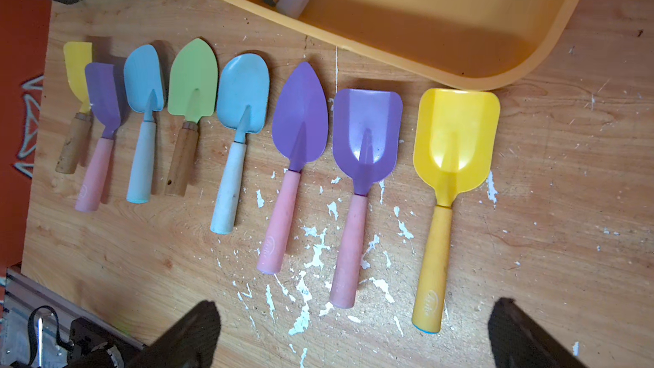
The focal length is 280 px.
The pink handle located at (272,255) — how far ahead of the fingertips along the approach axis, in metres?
0.157 m
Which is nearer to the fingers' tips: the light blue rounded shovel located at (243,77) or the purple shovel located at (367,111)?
the purple shovel
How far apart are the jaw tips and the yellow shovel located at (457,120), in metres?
0.203 m
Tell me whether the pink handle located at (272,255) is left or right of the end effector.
left
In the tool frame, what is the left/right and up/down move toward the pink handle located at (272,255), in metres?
left by 0.088 m and down by 0.133 m
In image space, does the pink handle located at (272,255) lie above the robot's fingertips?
yes
